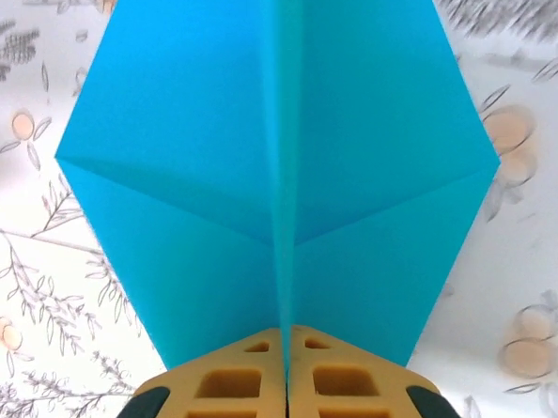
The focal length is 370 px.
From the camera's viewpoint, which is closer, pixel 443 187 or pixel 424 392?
pixel 424 392

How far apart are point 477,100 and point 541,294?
0.054 m

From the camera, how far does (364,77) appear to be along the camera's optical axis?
0.087m

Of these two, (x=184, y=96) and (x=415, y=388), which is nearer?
(x=415, y=388)

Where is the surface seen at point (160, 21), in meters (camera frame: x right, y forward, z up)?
(-0.027, 0.085, 0.043)

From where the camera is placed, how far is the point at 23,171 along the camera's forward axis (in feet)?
0.430

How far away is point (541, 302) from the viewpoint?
9.6cm

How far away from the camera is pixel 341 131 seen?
0.284 feet

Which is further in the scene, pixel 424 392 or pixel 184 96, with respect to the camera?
pixel 184 96

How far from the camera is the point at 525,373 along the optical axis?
0.322 ft

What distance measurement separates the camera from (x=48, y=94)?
4.98 inches

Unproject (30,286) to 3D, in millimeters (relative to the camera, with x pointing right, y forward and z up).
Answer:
(-90, 134, -28)

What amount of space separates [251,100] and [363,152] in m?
0.029

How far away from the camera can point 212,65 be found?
0.085m

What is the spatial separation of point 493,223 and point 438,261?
0.067ft

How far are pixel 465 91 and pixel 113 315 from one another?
0.419 ft

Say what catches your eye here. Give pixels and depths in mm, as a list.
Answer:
- paper plane (378, 175): 87 mm

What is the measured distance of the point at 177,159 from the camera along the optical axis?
0.082 meters
